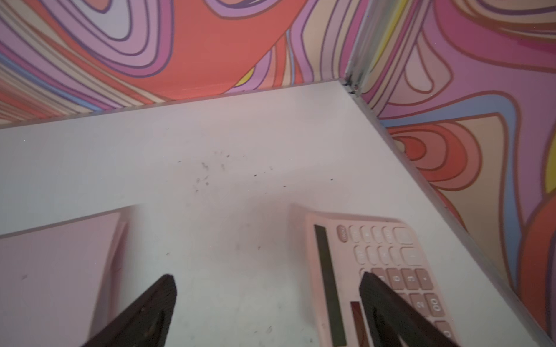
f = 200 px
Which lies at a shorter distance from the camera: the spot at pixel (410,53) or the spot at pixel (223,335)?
spot at pixel (223,335)
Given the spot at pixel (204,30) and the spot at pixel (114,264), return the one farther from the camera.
spot at pixel (204,30)
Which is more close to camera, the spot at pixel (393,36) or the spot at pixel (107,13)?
spot at pixel (107,13)
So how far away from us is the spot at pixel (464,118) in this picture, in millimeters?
290
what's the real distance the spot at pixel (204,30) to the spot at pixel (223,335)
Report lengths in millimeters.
408
